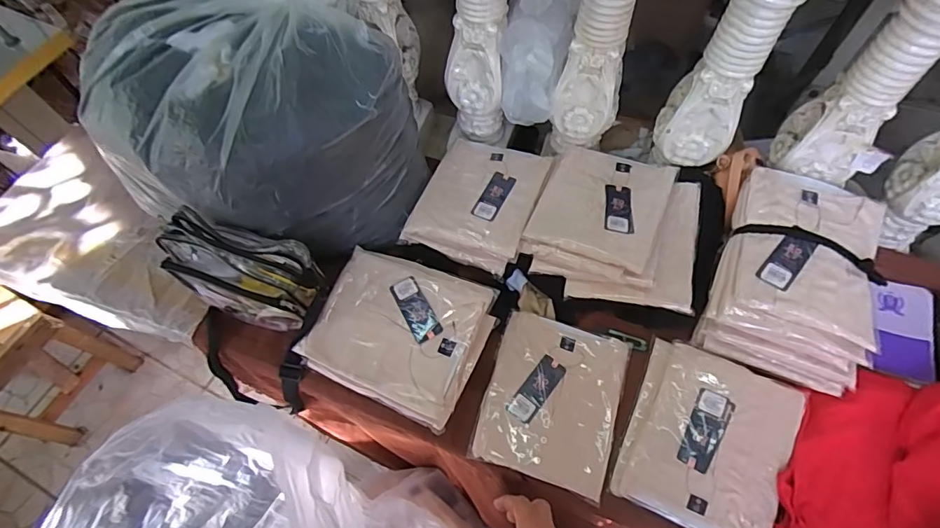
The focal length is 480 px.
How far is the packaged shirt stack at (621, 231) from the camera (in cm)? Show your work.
Endpoints: (523, 231), (695, 255)
Physical size ≈ 31.3 cm
Apparent size = √((695 − 523)² + (255 − 231)²) = 174 px
Depth = focal length × physical size / apparent size = 480 × 31.3 / 174 = 86.3 cm
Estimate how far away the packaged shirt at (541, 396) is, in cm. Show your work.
Endpoints: (578, 328), (532, 477)
Physical size ≈ 25.7 cm
Apparent size = √((578 − 532)² + (477 − 328)²) = 156 px
Depth = focal length × physical size / apparent size = 480 × 25.7 / 156 = 79.1 cm
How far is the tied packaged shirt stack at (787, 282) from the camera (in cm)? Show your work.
Endpoints: (836, 187), (774, 375)
Physical size ≈ 32.8 cm
Apparent size = √((836 − 774)² + (375 − 187)²) = 198 px
Depth = focal length × physical size / apparent size = 480 × 32.8 / 198 = 79.5 cm
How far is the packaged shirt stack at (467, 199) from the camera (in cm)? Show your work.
Endpoints: (503, 147), (458, 262)
Physical size ≈ 23.5 cm
Apparent size = √((503 − 458)² + (262 − 147)²) = 123 px
Depth = focal length × physical size / apparent size = 480 × 23.5 / 123 = 91.7 cm
